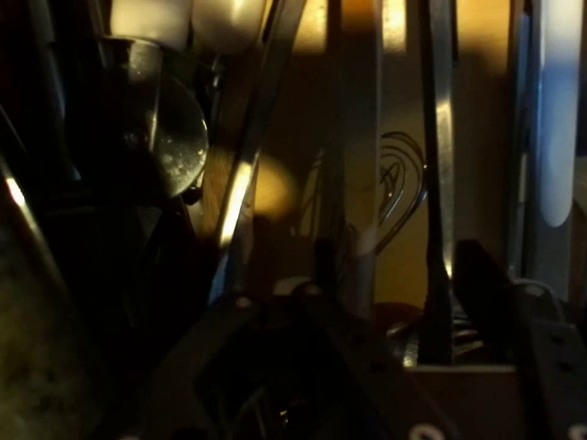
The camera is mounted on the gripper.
**Question:** What's the camera's distance to the round metal disc located at 182,143? Answer in centimetres.
**Answer:** About 19.9 centimeters from the camera.

**Question:** What's the camera depth reading for pixel 158,71? Answer in centimetres.
**Answer:** 18.9 centimeters from the camera.

**Question:** So how far away from us is pixel 122,21 in this picture? Answer in centimetres.
**Answer:** That's 18.3 centimeters.

**Question:** For this image, determine the depth of pixel 176,126. Answer in centimetres.
**Answer:** Roughly 19.7 centimeters from the viewpoint.

**Question:** Is pixel 444,180 nearer than 40 centimeters to the camera or not? Yes or no?
**Answer:** Yes.

**Question:** How far does the camera sit from pixel 298,88? Answer in centimetres.
**Answer:** The camera is 20.2 centimeters from pixel 298,88.

**Question:** The round metal disc located at 182,143 and pixel 444,180: distance? Answer in centimetres.
**Answer:** roughly 11.2 centimeters

**Question:** How much distance lies between pixel 160,135 and pixel 158,71, point to point? Answer in centimetres.
**Answer:** 2.7 centimeters or so.

